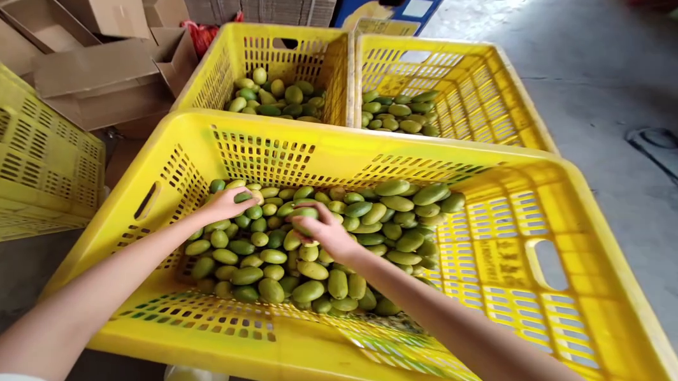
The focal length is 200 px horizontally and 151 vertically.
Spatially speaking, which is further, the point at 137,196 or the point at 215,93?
the point at 215,93

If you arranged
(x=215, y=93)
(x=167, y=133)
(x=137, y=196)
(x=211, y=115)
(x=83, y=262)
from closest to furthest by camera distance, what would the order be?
(x=83, y=262)
(x=137, y=196)
(x=167, y=133)
(x=211, y=115)
(x=215, y=93)

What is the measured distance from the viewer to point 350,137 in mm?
356

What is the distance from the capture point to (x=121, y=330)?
0.403ft

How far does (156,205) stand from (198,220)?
0.288ft

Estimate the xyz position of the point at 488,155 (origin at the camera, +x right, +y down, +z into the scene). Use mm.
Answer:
(210, -65, 421)

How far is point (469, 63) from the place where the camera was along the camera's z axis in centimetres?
73.6

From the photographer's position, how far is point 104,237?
0.493 feet

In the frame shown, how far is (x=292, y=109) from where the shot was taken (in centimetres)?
57.3

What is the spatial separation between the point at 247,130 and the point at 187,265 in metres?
0.44

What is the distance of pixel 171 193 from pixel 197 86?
32.2 cm

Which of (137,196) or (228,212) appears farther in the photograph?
(228,212)

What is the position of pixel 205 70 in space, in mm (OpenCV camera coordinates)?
(-290, -366, 408)

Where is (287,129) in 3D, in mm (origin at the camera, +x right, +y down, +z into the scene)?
(-81, -131, 329)

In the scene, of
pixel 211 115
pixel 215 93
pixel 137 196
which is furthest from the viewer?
pixel 215 93

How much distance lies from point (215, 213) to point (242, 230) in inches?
7.98

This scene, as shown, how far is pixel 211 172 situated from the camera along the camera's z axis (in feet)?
1.44

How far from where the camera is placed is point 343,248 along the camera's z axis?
0.28m

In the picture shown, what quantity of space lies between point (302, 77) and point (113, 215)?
2.477 feet

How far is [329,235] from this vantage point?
28.0cm

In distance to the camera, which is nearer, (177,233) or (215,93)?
(177,233)

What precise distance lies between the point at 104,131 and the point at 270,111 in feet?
1.88

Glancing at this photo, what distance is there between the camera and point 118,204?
170mm
